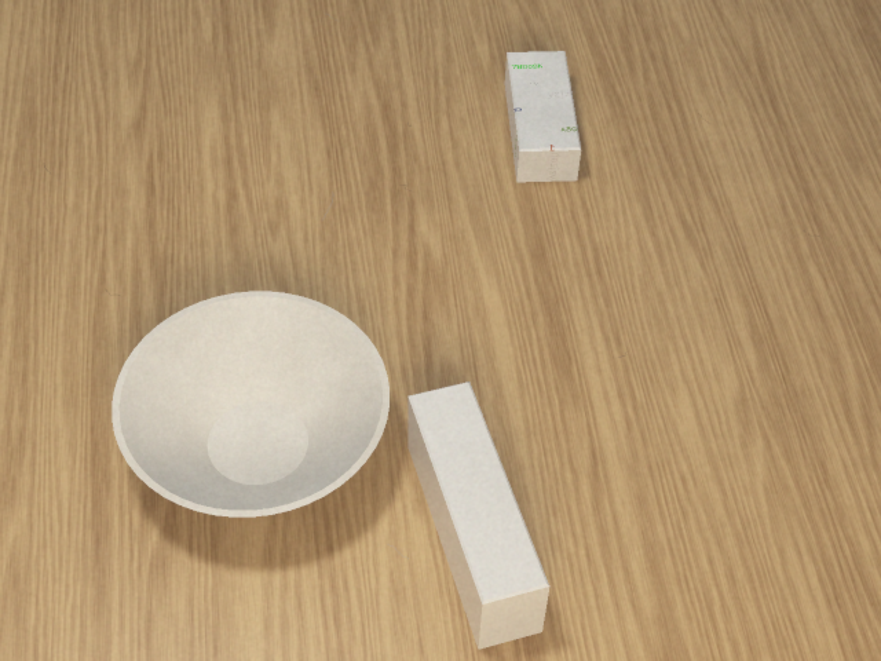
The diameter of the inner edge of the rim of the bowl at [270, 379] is 3.5 inches.
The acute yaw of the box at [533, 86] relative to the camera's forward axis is 5 degrees.
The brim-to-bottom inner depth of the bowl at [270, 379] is 1.1 inches.
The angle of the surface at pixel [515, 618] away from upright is 0 degrees.
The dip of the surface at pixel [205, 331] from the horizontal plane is 46 degrees.
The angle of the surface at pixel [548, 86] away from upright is 90 degrees.
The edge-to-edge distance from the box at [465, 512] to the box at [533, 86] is 5.0 inches.
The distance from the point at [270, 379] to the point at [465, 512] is 4.0 inches.
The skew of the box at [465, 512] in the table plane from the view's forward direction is 18 degrees.
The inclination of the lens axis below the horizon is 52 degrees.
